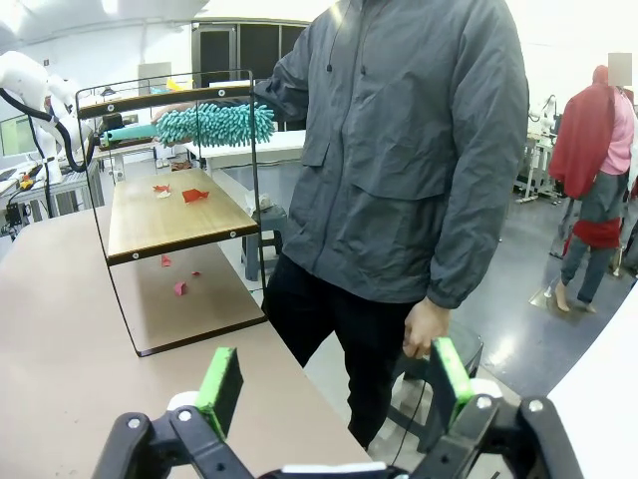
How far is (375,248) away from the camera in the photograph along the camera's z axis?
58.6 centimetres

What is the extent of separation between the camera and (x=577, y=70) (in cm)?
422.3

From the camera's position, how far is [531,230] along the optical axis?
10.258ft

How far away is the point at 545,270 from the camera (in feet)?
7.860

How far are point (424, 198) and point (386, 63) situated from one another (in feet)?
0.697

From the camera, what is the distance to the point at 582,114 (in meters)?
1.501

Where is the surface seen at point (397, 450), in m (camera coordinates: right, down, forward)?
(0.291, 0.749, 1.167)

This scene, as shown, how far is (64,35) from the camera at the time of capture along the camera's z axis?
4278mm

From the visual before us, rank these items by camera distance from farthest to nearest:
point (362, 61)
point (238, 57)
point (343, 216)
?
point (238, 57) > point (343, 216) > point (362, 61)

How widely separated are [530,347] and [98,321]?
1.922 m

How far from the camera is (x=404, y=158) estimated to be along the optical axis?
510 mm

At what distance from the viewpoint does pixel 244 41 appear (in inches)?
263.74

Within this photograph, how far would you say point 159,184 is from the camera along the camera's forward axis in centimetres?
67.0

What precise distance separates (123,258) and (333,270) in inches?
14.83

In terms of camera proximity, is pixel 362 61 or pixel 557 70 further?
pixel 557 70

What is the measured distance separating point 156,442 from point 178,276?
2.045 feet

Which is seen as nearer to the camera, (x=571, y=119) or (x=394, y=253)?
(x=394, y=253)

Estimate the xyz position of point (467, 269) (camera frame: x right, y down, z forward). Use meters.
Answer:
(0.200, 0.029, 0.457)

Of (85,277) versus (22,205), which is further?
(22,205)

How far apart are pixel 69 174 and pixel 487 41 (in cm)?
266.0

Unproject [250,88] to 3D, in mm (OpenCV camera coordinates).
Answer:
(-82, -192, 397)

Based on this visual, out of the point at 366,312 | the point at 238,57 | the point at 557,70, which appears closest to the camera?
the point at 366,312

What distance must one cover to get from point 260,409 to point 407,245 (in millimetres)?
331
